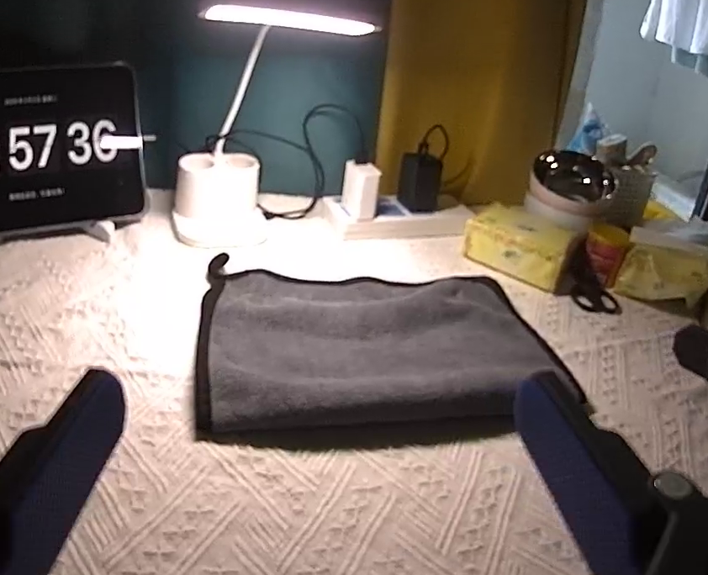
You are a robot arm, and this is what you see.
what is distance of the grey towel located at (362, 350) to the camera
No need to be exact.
Roughly 41 cm.

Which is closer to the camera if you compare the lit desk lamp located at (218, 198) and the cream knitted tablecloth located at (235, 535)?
The cream knitted tablecloth.

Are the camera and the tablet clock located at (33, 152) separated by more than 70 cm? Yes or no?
No.

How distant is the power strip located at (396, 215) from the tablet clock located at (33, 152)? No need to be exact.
Roughly 42 cm.

